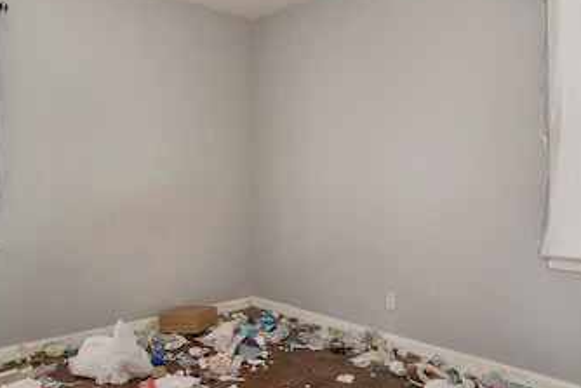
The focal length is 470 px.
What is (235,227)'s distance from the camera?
426cm

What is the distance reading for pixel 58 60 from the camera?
320 centimetres

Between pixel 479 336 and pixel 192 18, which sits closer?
pixel 479 336

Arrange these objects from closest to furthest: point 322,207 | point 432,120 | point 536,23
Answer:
point 536,23 < point 432,120 < point 322,207

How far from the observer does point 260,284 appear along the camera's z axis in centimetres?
435

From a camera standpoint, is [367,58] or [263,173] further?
[263,173]

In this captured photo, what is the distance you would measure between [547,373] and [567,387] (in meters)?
0.11

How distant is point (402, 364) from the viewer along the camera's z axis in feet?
9.64

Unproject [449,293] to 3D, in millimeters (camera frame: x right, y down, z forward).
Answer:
(998, 619, 2990)

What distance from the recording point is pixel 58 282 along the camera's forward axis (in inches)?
128

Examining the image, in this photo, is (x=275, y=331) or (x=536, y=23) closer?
(x=536, y=23)

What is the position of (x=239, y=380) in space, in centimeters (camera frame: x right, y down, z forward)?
(-30, 109, 280)

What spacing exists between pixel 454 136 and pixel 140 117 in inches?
90.6

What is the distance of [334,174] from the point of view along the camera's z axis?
12.1ft

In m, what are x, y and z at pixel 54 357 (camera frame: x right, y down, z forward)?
(-1.54, 1.06, 3.09)

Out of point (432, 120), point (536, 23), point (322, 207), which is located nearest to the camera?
point (536, 23)

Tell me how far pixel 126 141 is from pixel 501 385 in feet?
9.66

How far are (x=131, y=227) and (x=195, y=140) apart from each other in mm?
897

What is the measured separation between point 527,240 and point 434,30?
1.43 metres

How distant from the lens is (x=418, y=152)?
3133 mm

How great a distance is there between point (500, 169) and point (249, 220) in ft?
7.57

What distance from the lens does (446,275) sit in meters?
3.01

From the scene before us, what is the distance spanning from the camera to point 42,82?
10.3ft
